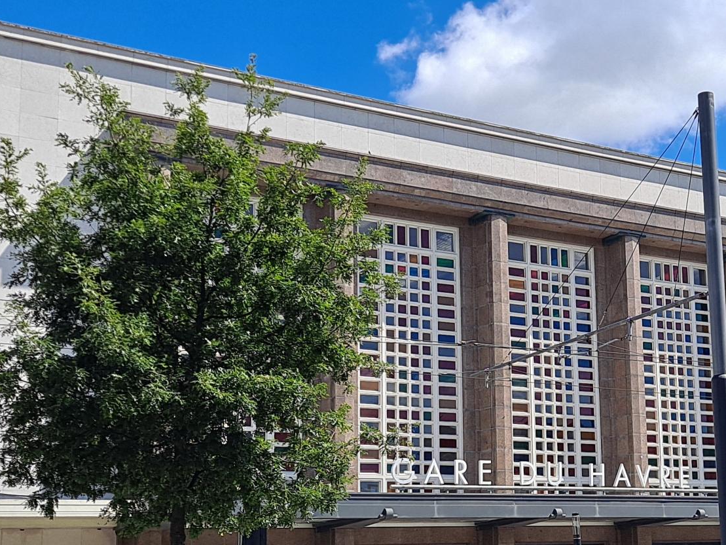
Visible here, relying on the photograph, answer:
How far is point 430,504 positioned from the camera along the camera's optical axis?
32.1 meters

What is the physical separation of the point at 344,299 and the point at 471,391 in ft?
64.0

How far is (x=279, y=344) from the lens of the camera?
18.3 m

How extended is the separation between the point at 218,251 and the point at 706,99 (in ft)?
23.8

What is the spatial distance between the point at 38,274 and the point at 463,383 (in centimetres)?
2108

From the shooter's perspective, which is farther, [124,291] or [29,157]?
[29,157]

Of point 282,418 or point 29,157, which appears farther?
point 29,157

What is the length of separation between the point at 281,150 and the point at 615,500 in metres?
14.1

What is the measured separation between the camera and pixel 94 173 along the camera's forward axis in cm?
1932

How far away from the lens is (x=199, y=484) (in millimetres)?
18195

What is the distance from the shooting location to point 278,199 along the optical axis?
1884cm

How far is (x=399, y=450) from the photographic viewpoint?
32493 mm

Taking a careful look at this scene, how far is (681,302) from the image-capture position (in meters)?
26.2

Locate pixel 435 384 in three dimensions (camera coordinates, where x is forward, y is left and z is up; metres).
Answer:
(37.36, -2.24, -3.44)

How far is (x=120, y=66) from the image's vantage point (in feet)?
111

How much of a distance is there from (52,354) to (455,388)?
21707mm

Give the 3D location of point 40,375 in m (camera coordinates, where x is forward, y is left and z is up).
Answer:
(17.40, 4.62, -1.48)

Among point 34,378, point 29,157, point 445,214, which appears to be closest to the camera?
point 34,378

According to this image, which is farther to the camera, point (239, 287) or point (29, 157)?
point (29, 157)

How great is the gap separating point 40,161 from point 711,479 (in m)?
24.5

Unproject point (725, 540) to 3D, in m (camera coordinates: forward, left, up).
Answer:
(15.44, -4.63, -3.43)

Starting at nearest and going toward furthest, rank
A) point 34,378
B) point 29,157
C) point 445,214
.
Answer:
point 34,378, point 29,157, point 445,214

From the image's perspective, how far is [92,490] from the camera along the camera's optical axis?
18.5 metres
